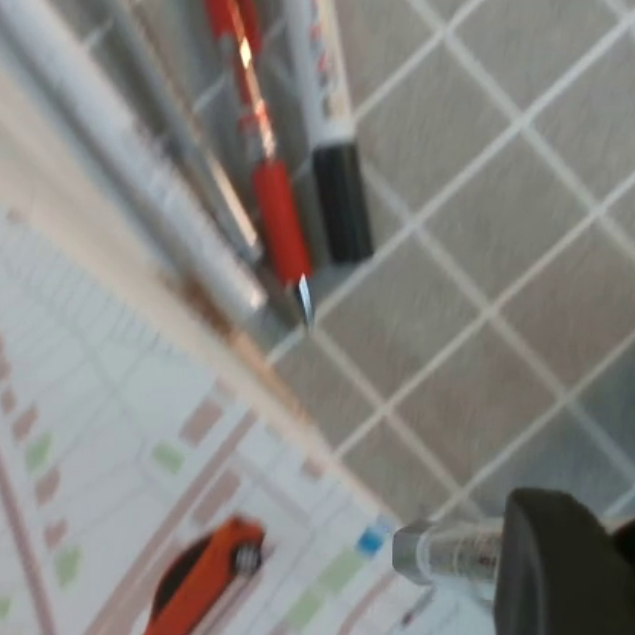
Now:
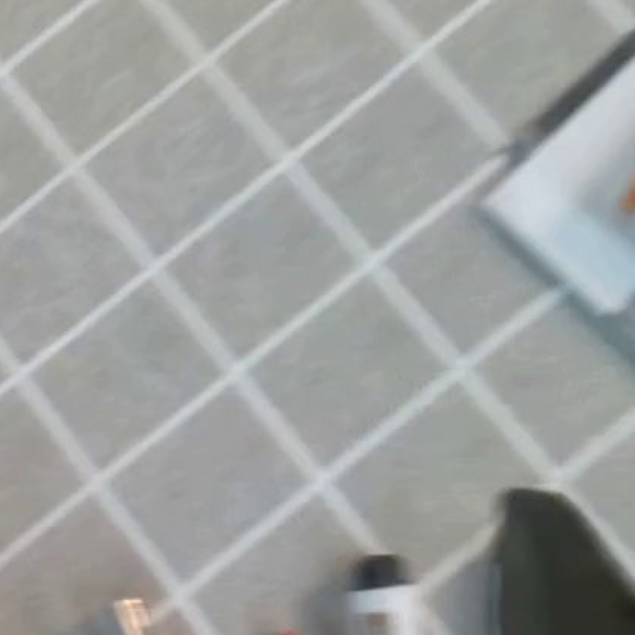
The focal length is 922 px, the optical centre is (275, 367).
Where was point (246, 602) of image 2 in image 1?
out of view
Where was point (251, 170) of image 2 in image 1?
out of view
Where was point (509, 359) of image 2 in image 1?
out of view
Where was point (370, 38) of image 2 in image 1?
out of view
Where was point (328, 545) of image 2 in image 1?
out of view
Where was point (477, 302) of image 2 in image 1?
out of view
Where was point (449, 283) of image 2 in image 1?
out of view
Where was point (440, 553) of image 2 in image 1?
out of view
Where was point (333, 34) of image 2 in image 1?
out of view
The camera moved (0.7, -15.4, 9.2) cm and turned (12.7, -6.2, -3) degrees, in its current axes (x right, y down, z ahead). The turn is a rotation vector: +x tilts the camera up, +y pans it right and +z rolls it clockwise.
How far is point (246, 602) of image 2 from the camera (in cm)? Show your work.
Match in image 1: out of view, so can't triangulate
Depth by eye: about 24.6 cm
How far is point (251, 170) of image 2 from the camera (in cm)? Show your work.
Match in image 1: out of view, so can't triangulate
Depth by eye: about 26.7 cm
